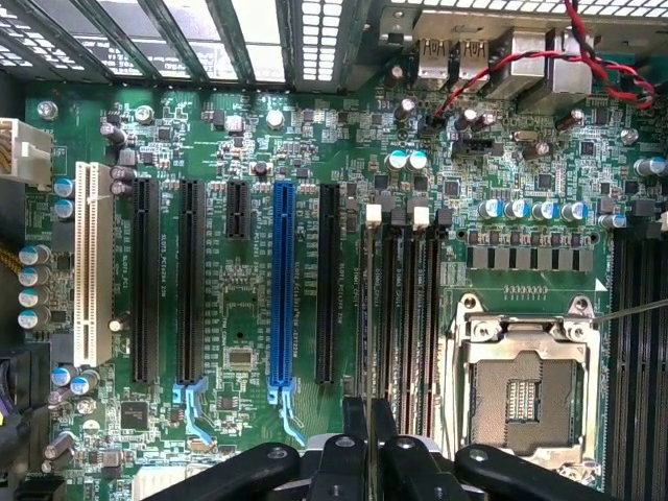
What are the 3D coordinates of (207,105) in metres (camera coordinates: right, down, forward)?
(-0.057, -0.068, 0.185)

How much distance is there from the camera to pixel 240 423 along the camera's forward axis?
0.190 metres

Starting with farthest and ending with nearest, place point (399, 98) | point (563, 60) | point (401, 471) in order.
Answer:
point (399, 98) > point (563, 60) > point (401, 471)

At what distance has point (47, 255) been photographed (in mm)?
180

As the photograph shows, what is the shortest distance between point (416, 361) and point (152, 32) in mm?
170

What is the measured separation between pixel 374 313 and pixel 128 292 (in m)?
0.112

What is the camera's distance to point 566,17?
0.158 metres

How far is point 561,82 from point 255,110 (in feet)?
0.426

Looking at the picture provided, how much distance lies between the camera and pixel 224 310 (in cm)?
18.8

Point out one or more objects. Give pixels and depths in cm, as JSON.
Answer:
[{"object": "open CPU socket", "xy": [523, 385], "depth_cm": 19.6}, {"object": "ram", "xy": [368, 314], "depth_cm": 18.9}]

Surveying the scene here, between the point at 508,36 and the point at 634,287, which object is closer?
the point at 508,36

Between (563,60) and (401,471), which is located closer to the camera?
(401,471)

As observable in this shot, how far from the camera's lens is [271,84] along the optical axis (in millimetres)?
181

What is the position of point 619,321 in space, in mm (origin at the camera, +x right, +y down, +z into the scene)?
(137, 32, 194)

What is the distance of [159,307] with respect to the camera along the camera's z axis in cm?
18.6

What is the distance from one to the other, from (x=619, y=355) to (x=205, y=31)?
22.8cm

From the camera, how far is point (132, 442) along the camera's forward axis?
18.7 cm

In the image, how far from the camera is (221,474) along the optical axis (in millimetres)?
84
